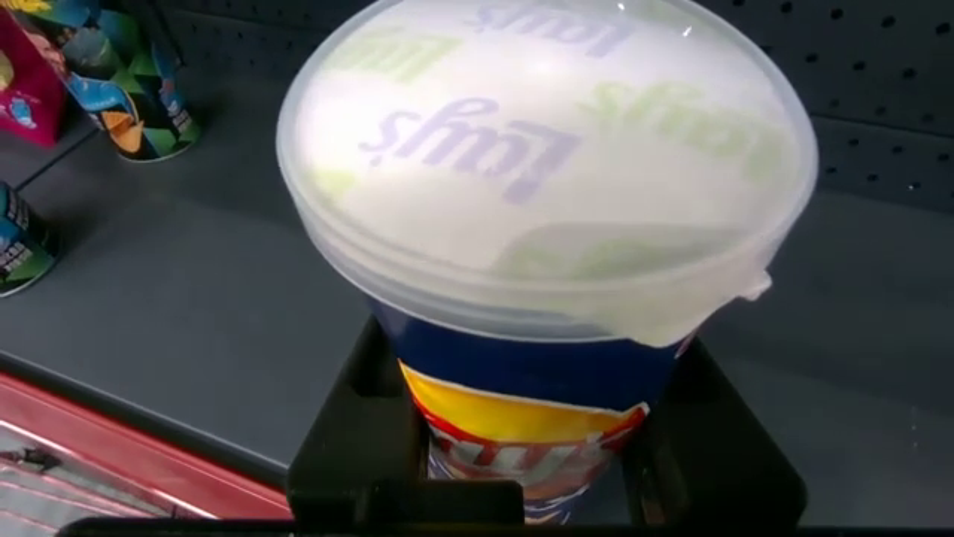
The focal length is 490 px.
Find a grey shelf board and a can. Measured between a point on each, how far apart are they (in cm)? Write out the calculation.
Grey shelf board: pixel (194, 313), depth: about 28.8 cm
Can: pixel (111, 64), depth: about 31.2 cm
Gap across the image: about 17.3 cm
Depth gap = 31.2 - 28.8 = 2.4 cm
Distance = sqrt(gap across the image^2 + depth gap^2) = sqrt(17.3^2 + 2.4^2) = 17.5 cm
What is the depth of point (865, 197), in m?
0.34
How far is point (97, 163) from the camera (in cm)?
37.1
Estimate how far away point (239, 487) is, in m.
0.23
